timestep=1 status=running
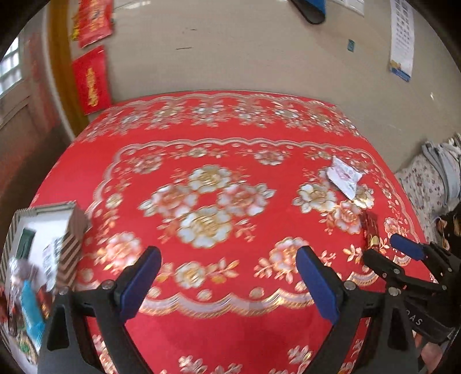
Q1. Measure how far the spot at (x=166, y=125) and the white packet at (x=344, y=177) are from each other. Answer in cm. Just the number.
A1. 35.3

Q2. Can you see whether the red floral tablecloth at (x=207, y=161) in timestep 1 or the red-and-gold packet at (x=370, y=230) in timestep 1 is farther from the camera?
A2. red floral tablecloth

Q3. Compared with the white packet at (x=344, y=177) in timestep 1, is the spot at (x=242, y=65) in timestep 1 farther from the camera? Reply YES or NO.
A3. YES

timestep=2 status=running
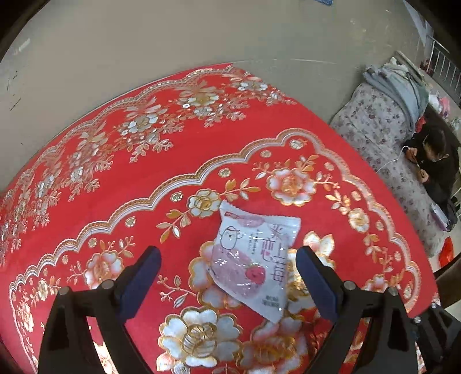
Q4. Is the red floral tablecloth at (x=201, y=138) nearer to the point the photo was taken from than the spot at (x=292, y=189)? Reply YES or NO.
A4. NO

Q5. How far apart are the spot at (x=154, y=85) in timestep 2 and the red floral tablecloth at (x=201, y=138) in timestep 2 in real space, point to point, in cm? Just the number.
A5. 23.7

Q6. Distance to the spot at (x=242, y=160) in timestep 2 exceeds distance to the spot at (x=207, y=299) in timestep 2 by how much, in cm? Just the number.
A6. 6.4

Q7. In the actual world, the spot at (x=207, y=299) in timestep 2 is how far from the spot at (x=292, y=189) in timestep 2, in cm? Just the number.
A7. 12.2

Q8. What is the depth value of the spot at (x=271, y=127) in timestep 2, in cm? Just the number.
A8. 20.7

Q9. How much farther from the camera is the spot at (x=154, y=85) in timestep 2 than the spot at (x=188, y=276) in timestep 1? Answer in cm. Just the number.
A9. 13.5

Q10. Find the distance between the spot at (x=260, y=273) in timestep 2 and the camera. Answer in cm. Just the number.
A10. 10.7

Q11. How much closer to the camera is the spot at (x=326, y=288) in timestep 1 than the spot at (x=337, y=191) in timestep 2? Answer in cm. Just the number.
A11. 9.1

